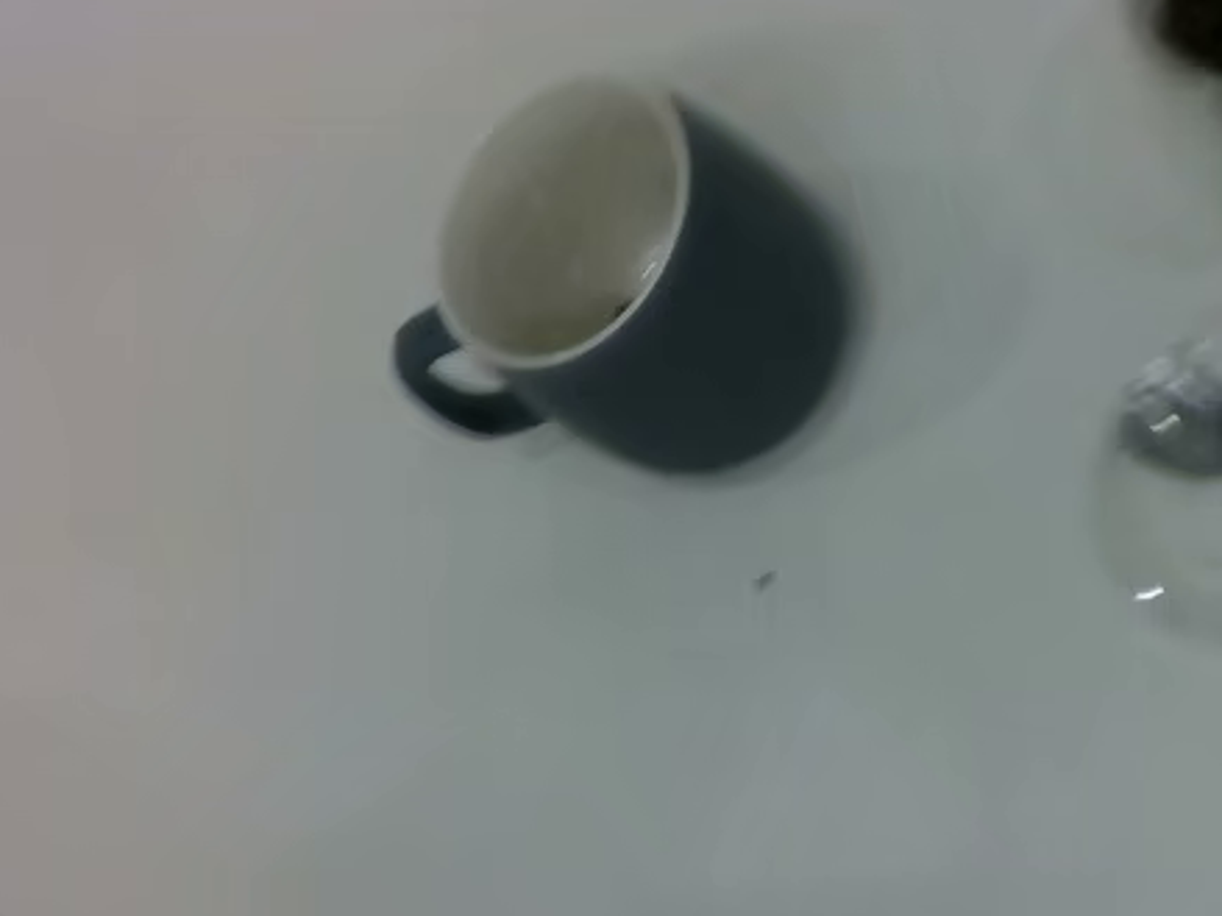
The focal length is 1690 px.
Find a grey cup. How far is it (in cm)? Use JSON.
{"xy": [655, 285], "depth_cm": 40.6}
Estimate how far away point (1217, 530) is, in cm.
42.4
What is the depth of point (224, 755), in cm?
56.9
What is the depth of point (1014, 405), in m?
0.46
